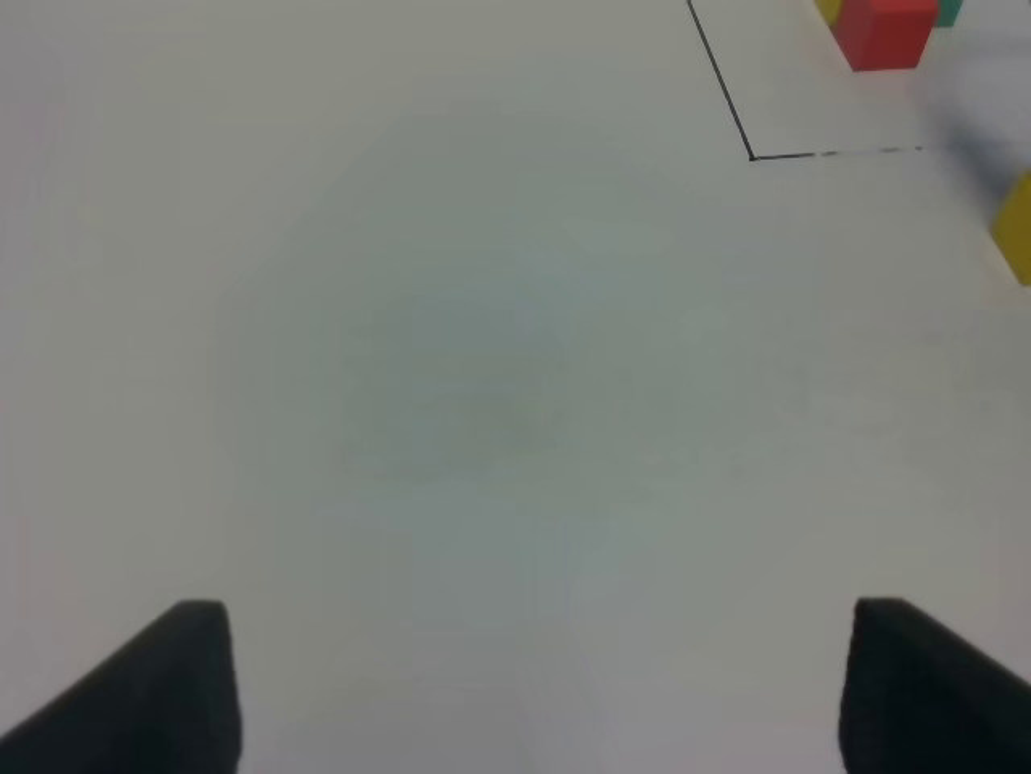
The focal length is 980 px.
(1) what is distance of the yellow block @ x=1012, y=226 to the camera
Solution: Approx. 49.5 centimetres
